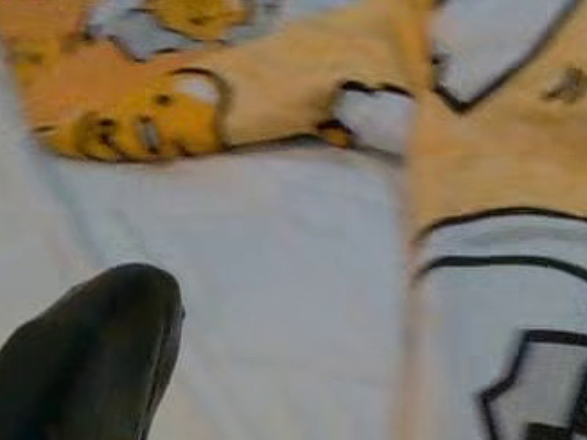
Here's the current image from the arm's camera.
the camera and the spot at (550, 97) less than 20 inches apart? yep
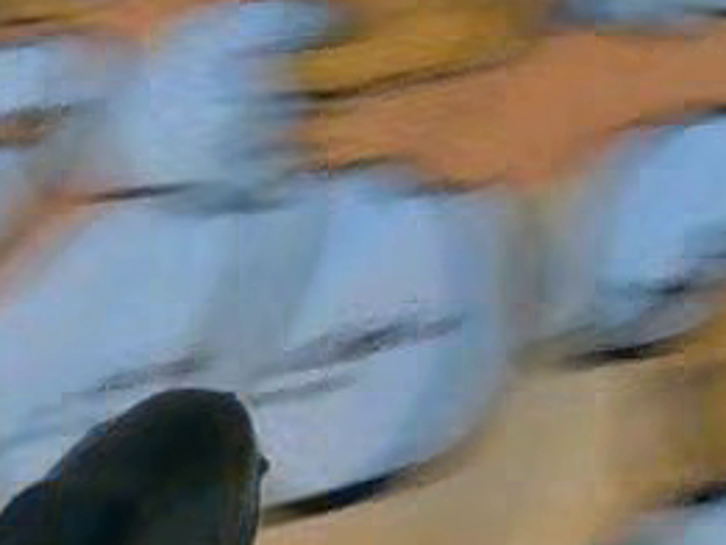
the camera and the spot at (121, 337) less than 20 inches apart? yep
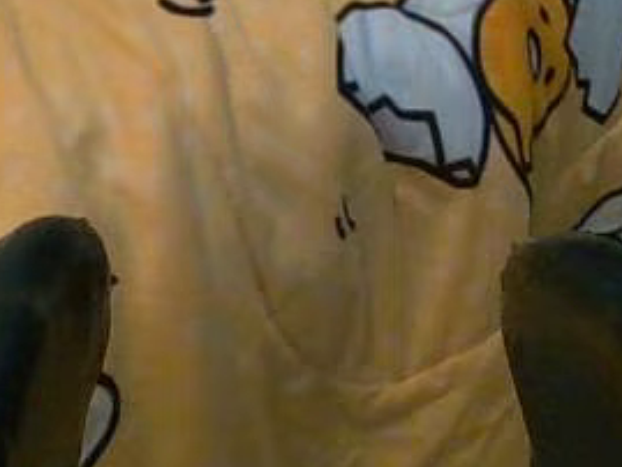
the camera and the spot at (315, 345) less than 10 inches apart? nope
